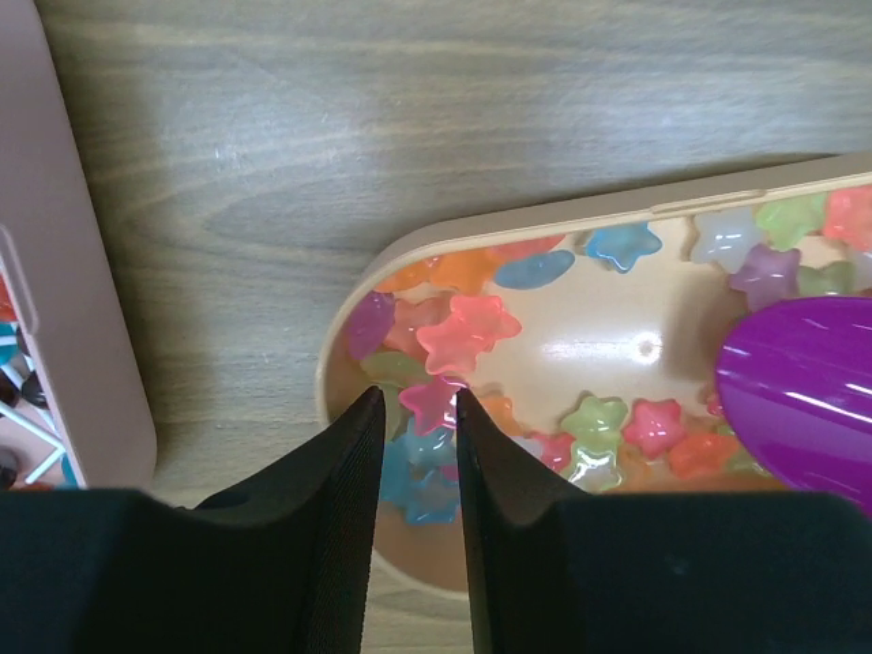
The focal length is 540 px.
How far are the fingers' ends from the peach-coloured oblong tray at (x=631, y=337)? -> 73 mm.
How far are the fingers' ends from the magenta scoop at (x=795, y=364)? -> 105 mm.
